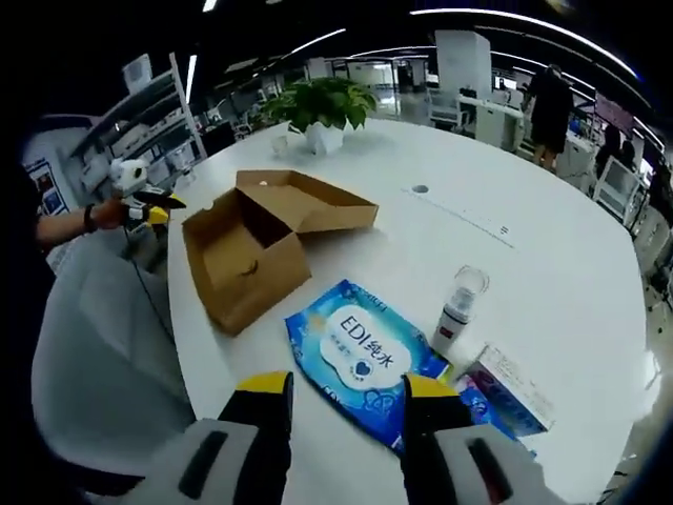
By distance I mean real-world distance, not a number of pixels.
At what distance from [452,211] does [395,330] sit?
300 millimetres

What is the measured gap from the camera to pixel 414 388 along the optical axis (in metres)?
0.088

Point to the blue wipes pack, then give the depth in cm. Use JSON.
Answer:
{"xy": [363, 358], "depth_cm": 21.9}

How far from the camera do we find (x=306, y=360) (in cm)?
23.2

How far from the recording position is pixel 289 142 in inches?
38.23

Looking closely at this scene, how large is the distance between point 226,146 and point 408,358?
9.559ft

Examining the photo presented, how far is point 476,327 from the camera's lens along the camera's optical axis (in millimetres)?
247

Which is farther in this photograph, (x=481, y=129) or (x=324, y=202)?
(x=481, y=129)

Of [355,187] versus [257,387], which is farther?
[355,187]

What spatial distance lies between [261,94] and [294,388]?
682.1 cm

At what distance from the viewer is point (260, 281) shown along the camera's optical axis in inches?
11.02

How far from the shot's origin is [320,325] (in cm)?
25.5

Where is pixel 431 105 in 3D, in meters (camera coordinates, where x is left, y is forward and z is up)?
(-1.201, 2.314, 2.306)

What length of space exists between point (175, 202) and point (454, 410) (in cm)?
51.0

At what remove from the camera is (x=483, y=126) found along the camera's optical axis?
204.2 cm

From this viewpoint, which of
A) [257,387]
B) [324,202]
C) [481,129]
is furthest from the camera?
[481,129]

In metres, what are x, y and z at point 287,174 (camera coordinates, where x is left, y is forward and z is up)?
(0.151, 0.525, 0.249)

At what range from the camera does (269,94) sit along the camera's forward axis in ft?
14.490
